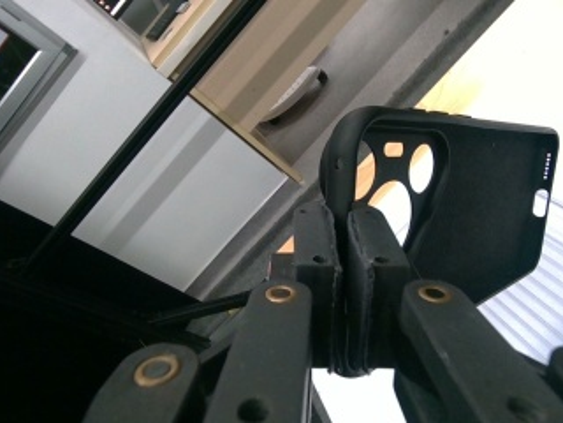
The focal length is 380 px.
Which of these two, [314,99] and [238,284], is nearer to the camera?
[238,284]

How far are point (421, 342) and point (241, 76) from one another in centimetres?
138.9

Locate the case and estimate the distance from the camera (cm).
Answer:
(460,200), 14.1 cm

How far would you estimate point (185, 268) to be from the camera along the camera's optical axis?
1640mm

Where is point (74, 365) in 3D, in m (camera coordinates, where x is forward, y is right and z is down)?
(1.124, -0.599, 0.447)

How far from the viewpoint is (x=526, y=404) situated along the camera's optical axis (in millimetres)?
46

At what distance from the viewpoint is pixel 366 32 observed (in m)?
1.87

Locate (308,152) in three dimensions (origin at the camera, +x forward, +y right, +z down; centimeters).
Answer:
(172.8, 12.4, -26.7)

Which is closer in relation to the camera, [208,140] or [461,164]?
[461,164]

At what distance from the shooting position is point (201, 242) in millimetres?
1599

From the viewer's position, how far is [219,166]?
4.764 feet

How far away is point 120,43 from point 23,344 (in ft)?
2.93

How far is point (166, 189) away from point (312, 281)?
1.42 meters

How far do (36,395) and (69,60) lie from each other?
0.92m

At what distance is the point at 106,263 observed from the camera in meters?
1.21

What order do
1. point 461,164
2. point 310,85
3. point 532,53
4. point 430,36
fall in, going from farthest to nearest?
point 310,85, point 430,36, point 532,53, point 461,164

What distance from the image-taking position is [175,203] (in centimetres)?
146.4

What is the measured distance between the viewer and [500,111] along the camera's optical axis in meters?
0.39
